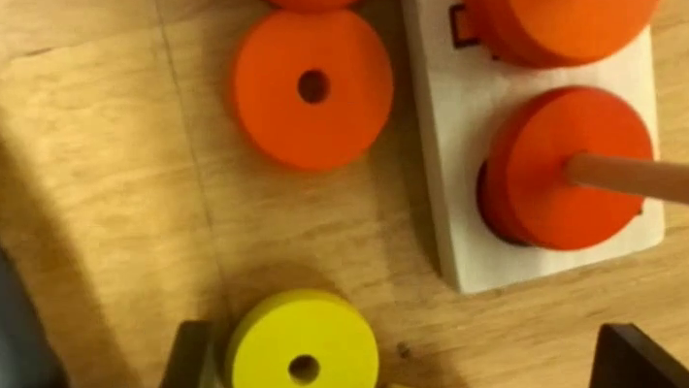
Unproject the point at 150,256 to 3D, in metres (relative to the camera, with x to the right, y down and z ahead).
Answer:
(-0.046, 0.015, 0.165)

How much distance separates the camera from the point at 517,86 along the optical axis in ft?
0.55

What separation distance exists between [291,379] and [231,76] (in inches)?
2.81

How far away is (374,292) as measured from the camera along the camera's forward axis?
179 millimetres

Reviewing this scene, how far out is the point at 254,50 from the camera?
0.510 feet

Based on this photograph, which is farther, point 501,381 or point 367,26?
point 501,381

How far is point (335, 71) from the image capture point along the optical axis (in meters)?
0.16

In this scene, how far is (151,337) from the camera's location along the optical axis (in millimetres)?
166

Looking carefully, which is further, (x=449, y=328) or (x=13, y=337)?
(x=449, y=328)

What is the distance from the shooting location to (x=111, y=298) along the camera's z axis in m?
0.16

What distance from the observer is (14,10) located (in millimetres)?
152

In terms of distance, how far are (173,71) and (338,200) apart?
4.9cm

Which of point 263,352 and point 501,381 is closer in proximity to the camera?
point 263,352

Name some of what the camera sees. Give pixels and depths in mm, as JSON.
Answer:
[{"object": "wooden platform", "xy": [459, 133], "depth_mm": 167}]

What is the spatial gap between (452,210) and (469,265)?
1.4cm

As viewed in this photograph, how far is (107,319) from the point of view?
0.16m

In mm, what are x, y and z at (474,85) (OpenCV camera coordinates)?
(29, -24, 167)

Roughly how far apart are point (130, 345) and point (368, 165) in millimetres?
72
